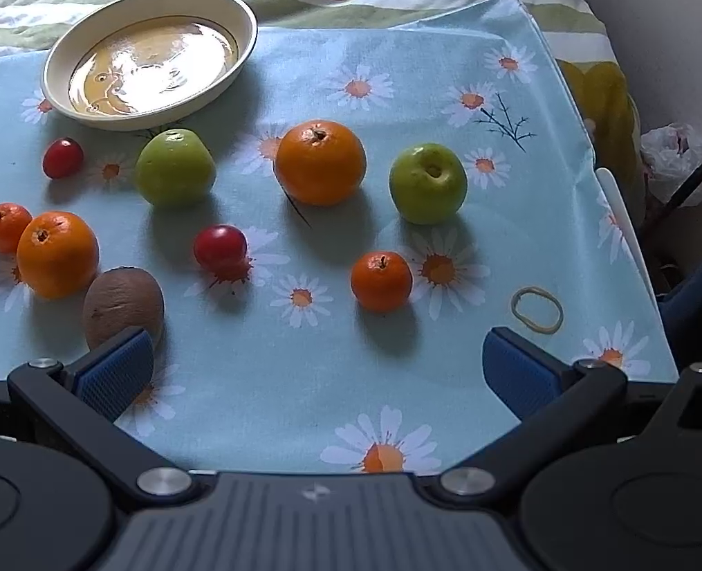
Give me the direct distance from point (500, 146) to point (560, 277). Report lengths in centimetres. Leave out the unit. 11.9
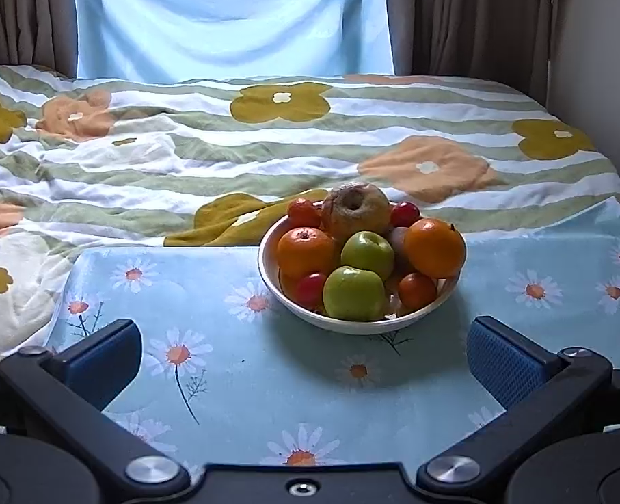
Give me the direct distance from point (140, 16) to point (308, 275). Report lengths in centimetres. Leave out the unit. 147.4
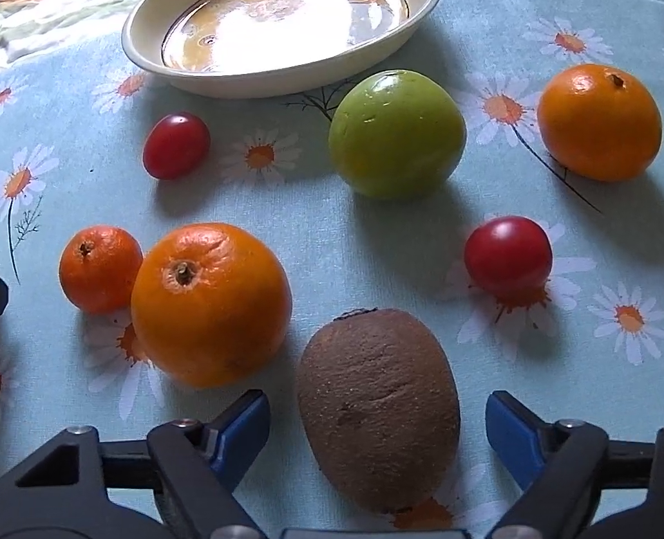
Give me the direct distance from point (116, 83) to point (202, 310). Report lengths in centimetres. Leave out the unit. 21.9
